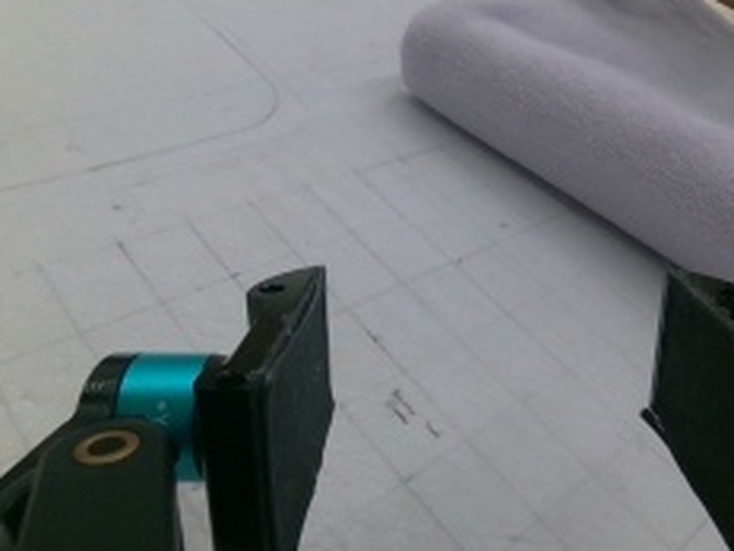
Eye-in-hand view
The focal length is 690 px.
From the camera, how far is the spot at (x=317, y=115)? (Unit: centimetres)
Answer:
About 24.7 centimetres
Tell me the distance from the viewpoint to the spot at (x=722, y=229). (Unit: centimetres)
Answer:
About 19.1 centimetres
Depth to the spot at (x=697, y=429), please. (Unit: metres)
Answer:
About 0.088 metres
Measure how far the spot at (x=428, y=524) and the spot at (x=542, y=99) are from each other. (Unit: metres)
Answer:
About 0.146 metres
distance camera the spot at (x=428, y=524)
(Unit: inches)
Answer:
About 5.6 inches
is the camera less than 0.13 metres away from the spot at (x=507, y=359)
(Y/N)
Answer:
N
